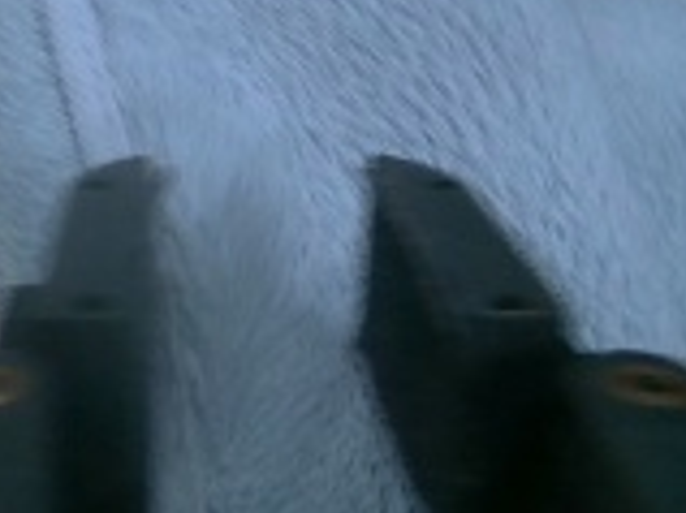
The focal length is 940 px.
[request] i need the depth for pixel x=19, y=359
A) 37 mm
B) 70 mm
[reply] B
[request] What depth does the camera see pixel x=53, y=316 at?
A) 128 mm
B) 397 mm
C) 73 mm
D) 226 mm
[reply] C
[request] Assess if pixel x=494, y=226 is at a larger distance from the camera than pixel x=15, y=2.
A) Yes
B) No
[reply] B
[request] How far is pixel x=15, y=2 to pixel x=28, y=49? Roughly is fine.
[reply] 10 mm.
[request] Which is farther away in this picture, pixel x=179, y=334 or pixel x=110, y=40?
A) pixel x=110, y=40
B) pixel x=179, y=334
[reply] A
